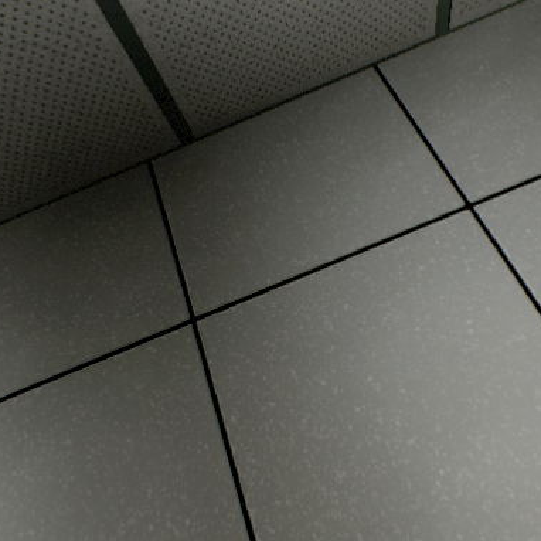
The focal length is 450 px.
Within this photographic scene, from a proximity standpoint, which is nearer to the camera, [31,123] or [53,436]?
[53,436]

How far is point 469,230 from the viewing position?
4.35 feet

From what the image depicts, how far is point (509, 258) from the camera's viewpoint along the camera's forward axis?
1256mm

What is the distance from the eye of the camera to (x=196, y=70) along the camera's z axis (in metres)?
1.50

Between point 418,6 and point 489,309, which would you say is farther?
point 418,6

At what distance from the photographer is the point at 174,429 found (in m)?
1.28

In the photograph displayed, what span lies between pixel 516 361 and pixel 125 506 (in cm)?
111

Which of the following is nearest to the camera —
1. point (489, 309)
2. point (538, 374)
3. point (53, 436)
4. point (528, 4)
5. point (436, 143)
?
point (538, 374)

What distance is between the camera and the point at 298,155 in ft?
5.29

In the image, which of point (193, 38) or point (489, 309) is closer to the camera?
point (489, 309)

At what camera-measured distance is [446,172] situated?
143cm

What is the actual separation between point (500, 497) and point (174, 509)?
82 centimetres

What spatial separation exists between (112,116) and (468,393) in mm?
1380

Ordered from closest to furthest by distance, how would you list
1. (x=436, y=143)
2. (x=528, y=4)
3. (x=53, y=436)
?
(x=53, y=436), (x=436, y=143), (x=528, y=4)

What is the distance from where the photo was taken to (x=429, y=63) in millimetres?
1652

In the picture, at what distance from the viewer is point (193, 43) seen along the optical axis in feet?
4.69

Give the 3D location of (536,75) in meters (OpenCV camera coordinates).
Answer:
(0.90, -0.65, 1.51)

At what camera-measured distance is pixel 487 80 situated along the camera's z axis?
1555mm

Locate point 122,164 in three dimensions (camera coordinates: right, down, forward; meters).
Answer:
(-0.54, -0.38, 1.73)

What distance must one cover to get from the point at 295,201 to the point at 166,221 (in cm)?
46

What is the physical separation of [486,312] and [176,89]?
1189 mm

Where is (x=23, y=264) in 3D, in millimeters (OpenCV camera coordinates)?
(-883, -18, 1695)

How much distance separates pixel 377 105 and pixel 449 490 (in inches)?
49.5
